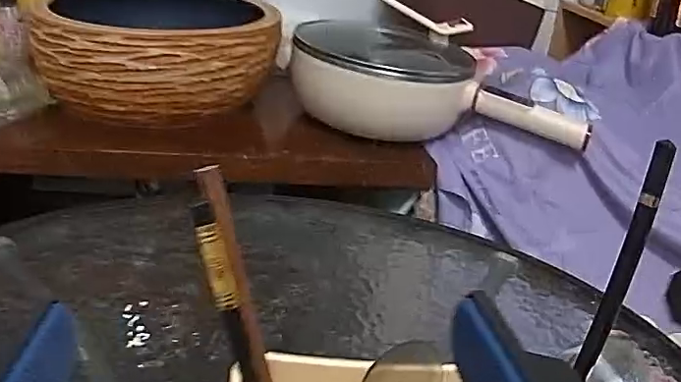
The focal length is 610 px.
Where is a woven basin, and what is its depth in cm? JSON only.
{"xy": [121, 53], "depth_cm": 73.9}
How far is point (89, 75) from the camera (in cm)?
76.2
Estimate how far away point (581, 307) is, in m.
0.527
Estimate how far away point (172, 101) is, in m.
0.784
